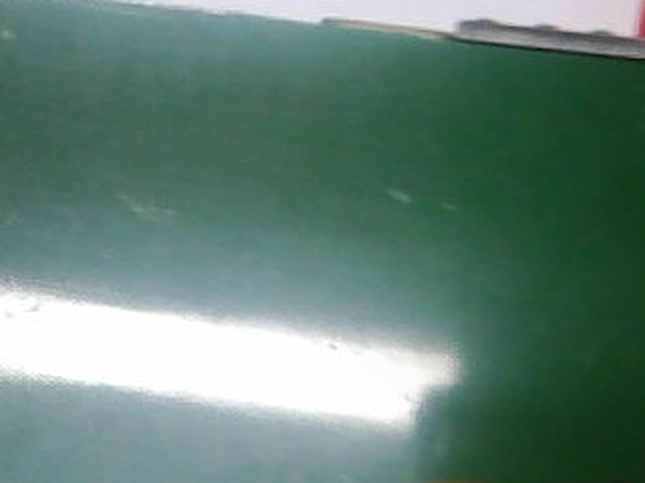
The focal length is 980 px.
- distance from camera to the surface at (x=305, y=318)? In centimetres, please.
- 23.2 centimetres
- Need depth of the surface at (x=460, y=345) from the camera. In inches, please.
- 8.8 inches
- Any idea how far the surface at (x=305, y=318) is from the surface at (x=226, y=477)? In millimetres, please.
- 41 millimetres
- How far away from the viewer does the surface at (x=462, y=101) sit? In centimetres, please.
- 23.2 centimetres
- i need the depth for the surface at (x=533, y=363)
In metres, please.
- 0.220 metres
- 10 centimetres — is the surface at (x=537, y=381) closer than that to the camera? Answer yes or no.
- no
